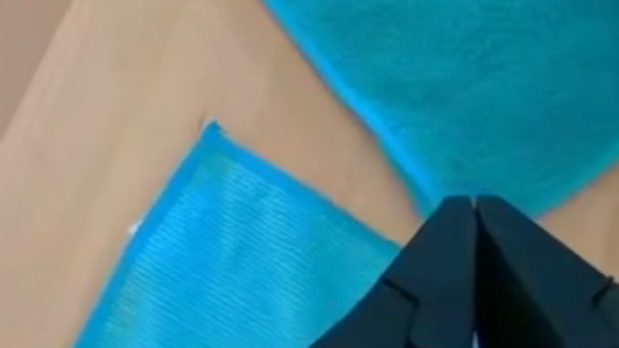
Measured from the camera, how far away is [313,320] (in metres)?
0.25

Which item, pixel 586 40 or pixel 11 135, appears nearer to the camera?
pixel 586 40

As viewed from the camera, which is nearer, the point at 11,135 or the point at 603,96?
the point at 603,96

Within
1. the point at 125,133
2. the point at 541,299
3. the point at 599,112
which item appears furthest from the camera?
the point at 125,133

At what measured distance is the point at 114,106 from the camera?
28.1 centimetres

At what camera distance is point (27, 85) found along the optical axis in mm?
289

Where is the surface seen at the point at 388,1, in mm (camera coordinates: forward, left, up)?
(274, -33, 72)

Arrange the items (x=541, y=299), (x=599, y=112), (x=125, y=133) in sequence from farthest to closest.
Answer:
(x=125, y=133)
(x=599, y=112)
(x=541, y=299)

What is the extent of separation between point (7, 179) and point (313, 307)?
0.429 feet

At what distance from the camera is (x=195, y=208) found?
0.868 feet

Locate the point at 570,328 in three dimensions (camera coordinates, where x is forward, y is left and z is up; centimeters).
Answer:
(6.4, -2.5, -1.5)

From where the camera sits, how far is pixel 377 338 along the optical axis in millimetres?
64

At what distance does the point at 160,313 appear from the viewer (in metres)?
0.26

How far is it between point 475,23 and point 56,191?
17.7cm

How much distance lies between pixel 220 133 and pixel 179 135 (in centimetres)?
1.6

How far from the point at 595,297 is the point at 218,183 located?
20.7 cm

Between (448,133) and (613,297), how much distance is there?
19.0 cm

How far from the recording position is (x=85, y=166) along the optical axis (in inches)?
10.87

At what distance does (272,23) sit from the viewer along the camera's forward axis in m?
0.28

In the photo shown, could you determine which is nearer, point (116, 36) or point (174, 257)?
point (174, 257)

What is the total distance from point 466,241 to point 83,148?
0.22 meters

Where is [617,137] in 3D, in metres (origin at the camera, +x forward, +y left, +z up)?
(0.245, -0.119, 0.014)

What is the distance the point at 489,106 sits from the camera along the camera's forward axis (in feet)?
0.84
